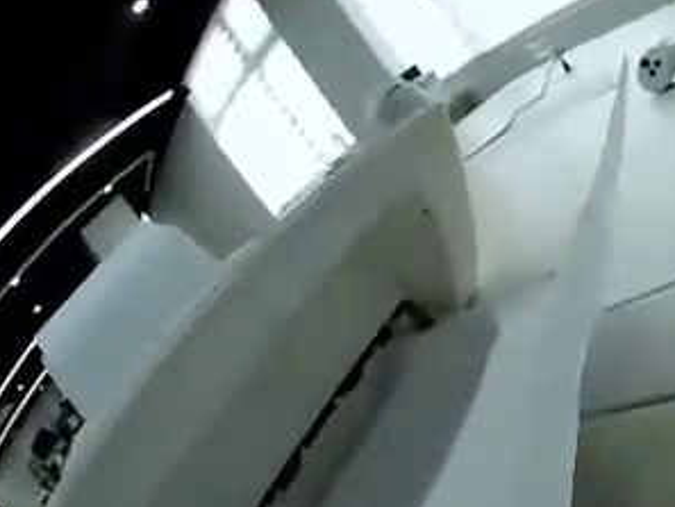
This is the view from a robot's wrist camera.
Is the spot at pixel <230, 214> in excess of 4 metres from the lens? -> yes
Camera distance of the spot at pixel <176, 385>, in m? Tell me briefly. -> Looks like 0.20 metres.
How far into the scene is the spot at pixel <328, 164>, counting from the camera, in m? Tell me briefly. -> I'd estimate 3.96 metres.
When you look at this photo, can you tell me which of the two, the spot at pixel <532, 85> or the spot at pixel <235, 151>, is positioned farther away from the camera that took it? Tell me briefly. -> The spot at pixel <235, 151> is more distant.
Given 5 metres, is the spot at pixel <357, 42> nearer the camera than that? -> yes
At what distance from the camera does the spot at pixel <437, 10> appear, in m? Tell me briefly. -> Maybe 2.49 metres.
